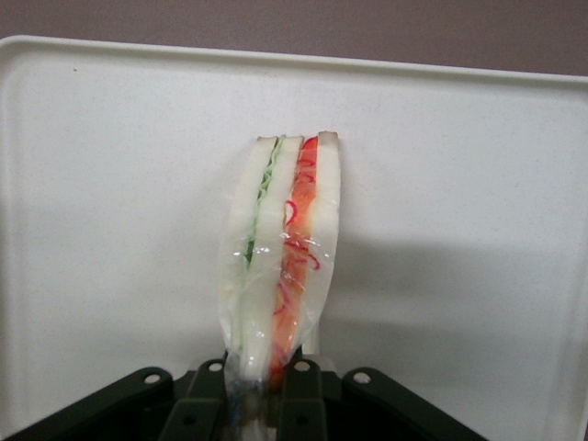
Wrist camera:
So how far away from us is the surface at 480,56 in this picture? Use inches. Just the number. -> 8.0
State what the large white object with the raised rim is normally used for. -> It is normally used for holding or carrying items.
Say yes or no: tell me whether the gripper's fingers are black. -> Yes, they are black.
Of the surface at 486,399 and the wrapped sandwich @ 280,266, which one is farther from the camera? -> surface at 486,399
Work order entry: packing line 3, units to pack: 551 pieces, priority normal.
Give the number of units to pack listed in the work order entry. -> 551 pieces
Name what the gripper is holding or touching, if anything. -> A sandwich in clear wrapping
